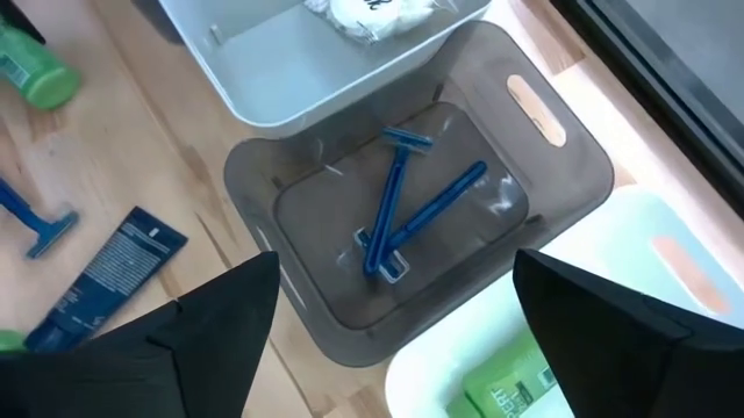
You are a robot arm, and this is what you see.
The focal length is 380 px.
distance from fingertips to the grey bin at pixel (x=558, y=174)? 0.194m
